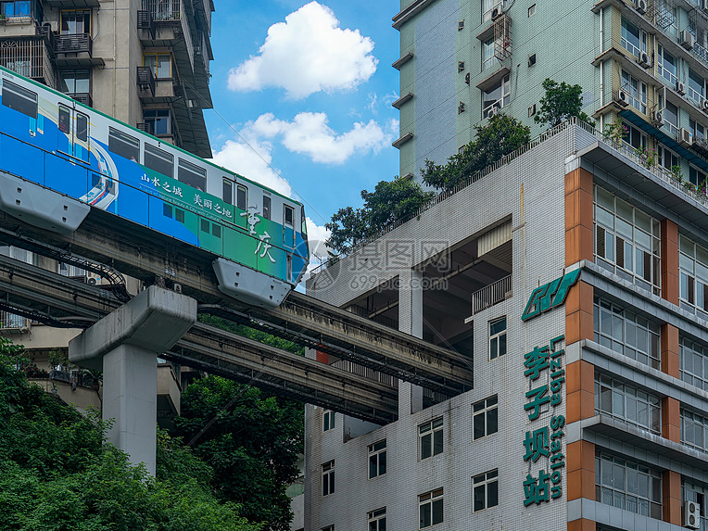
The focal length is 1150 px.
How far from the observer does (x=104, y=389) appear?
133ft

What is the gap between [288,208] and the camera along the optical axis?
143 ft

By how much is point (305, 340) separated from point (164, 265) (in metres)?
7.58

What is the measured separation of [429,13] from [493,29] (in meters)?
7.74

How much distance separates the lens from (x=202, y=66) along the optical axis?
2694 inches

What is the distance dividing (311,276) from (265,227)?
1553 cm

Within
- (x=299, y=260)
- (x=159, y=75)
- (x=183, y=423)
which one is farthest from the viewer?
(x=159, y=75)

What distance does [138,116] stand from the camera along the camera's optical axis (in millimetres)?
61120

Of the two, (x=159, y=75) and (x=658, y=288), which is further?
(x=159, y=75)

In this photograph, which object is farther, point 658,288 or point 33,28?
point 33,28

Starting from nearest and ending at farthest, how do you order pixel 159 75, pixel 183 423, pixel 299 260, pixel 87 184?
pixel 87 184
pixel 299 260
pixel 183 423
pixel 159 75

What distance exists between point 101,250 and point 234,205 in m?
5.53

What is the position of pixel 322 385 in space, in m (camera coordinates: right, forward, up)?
(-1.29, 47.93, -5.00)

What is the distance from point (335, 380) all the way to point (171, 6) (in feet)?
82.9

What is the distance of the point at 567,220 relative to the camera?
4365 cm

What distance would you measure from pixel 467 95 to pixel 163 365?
25299 millimetres

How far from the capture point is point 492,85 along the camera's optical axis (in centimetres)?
6497

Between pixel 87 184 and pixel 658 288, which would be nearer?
pixel 87 184

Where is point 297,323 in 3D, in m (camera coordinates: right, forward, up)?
(-2.16, 43.75, -2.21)

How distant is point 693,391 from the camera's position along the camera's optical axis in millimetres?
45456

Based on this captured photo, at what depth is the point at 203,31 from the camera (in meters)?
71.1

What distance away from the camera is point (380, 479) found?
49240mm

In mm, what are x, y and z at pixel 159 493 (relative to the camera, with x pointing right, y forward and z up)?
(-5791, 34484, -6801)
